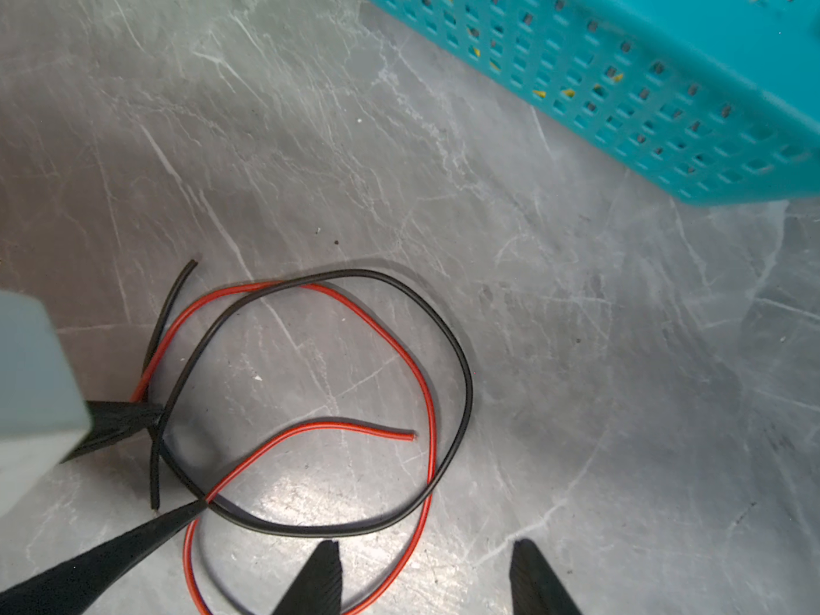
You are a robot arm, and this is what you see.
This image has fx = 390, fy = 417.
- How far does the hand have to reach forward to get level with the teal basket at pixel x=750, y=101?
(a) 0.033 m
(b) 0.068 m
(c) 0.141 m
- (a) 0.033 m
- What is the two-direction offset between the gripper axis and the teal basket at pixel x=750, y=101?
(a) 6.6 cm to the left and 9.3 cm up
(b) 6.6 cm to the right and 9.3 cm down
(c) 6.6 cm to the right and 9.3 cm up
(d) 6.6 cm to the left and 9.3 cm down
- (c) 6.6 cm to the right and 9.3 cm up
